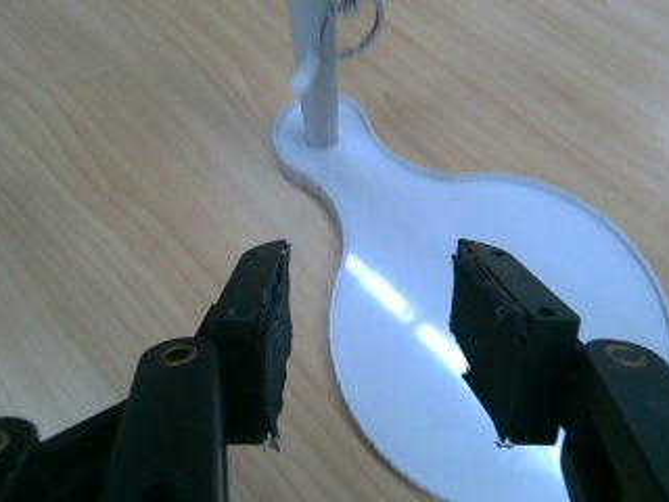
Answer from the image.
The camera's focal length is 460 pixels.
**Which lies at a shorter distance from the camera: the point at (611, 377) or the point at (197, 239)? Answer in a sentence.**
When the point at (611, 377) and the point at (197, 239) are compared by distance to the camera, the closer is the point at (611, 377).

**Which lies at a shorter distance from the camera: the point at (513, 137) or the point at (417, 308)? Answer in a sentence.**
When the point at (513, 137) and the point at (417, 308) are compared by distance to the camera, the closer is the point at (417, 308).

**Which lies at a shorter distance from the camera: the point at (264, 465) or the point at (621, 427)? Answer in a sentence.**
When the point at (264, 465) and the point at (621, 427) are compared by distance to the camera, the closer is the point at (621, 427).

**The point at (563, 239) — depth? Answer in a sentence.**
The point at (563, 239) sits 24.6 cm from the camera.

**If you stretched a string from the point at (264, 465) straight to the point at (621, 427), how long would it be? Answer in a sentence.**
Measured point to point, the point at (264, 465) and the point at (621, 427) are 19.1 cm apart.

